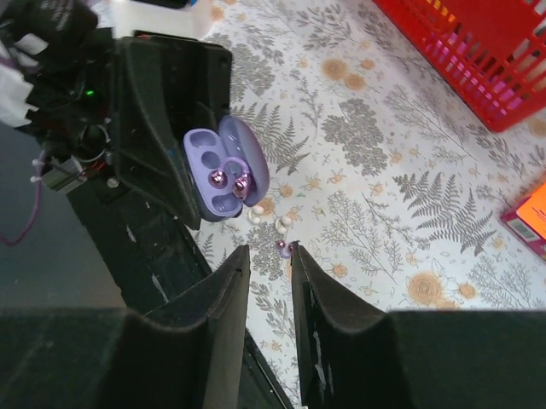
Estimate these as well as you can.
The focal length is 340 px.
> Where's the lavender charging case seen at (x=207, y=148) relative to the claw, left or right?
Left for the lavender charging case.
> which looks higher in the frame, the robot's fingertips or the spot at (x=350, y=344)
In the frame, the robot's fingertips appear higher than the spot at (x=350, y=344).
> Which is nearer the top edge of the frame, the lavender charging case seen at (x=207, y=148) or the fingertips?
The lavender charging case seen at (x=207, y=148) is nearer the top of the frame than the fingertips.
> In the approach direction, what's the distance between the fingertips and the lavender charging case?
Still 9.1 cm.
